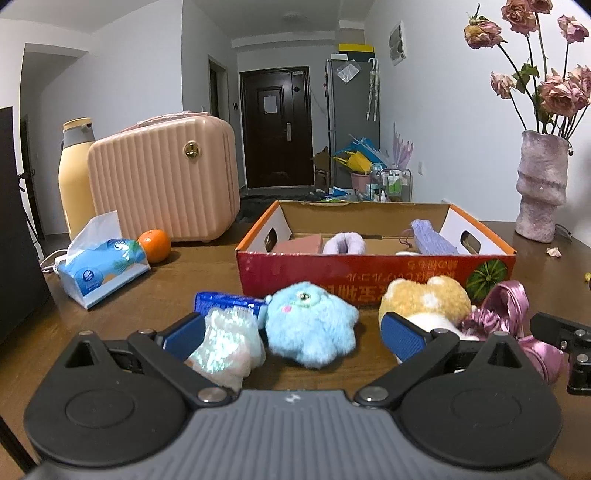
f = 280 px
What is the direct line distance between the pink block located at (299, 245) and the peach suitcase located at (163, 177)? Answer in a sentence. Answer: A string stretched from the pink block located at (299, 245) to the peach suitcase located at (163, 177) would measure 28.1 centimetres.
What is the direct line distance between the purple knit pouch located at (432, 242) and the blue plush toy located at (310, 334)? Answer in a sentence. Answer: A string stretched from the purple knit pouch located at (432, 242) to the blue plush toy located at (310, 334) would measure 22.9 centimetres.
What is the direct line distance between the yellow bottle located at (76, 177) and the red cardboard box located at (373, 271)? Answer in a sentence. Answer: A string stretched from the yellow bottle located at (76, 177) to the red cardboard box located at (373, 271) would measure 63.0 centimetres.
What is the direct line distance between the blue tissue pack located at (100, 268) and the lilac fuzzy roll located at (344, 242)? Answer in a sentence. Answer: A string stretched from the blue tissue pack located at (100, 268) to the lilac fuzzy roll located at (344, 242) would measure 34.5 centimetres.
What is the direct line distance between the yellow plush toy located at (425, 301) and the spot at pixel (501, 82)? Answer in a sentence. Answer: A string stretched from the yellow plush toy located at (425, 301) to the spot at pixel (501, 82) would measure 56.7 centimetres.
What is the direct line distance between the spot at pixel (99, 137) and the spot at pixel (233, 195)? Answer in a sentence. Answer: A string stretched from the spot at pixel (99, 137) to the spot at pixel (233, 195) would measure 305.3 centimetres.
